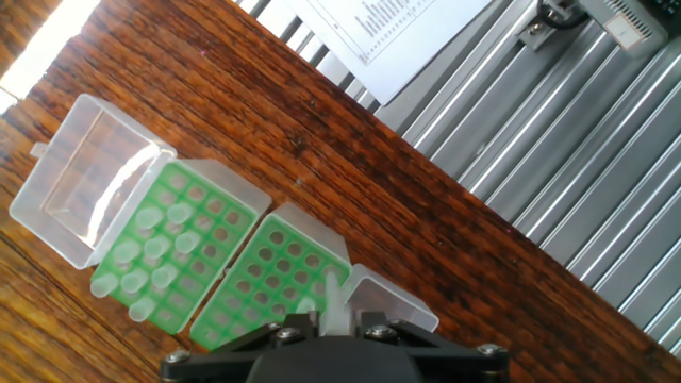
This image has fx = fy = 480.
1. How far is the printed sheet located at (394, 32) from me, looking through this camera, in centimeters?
Approximately 51.3 cm.
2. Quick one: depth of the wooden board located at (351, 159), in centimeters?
Approximately 52.6 cm.
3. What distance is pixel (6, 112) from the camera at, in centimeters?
Its depth is about 51.6 cm.
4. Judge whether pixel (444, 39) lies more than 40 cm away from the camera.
Yes.
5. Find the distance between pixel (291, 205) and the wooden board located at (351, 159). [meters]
Just about 0.084 m.
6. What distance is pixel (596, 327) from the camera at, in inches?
I'd estimate 21.5 in.
